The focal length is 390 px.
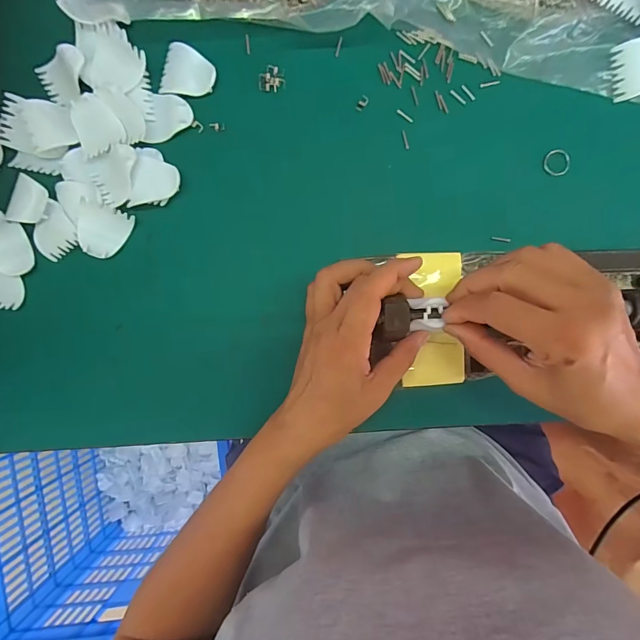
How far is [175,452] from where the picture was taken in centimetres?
93.8

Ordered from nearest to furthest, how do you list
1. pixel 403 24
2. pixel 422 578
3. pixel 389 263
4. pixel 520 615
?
pixel 520 615, pixel 422 578, pixel 389 263, pixel 403 24

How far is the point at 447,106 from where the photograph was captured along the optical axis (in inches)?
12.89

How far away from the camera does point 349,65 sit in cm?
33.1

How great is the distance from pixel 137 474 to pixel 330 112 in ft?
3.237

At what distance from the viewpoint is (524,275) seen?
0.227 m

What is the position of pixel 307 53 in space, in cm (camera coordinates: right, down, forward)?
(-1.0, -21.9, 33.3)

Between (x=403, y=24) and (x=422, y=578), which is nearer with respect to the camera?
(x=422, y=578)

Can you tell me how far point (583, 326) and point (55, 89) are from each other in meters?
0.428

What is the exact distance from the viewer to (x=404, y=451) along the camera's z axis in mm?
378

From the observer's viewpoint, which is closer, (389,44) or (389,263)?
(389,263)

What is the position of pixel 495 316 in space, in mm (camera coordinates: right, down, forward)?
(102, -2, 225)

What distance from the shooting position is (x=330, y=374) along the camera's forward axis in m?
0.270

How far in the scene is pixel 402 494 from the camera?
331mm

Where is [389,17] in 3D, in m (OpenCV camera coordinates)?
(0.052, -0.221, 0.295)

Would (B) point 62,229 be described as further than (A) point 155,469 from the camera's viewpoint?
No

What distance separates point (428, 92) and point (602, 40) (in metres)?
0.143

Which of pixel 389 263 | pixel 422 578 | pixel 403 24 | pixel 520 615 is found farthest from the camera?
pixel 403 24

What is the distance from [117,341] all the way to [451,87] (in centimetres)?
36.0

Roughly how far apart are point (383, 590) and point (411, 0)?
422mm

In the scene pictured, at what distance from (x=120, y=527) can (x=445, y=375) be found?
1.051m

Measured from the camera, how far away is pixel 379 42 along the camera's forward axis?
0.329 m

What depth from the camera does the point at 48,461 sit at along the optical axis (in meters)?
0.849
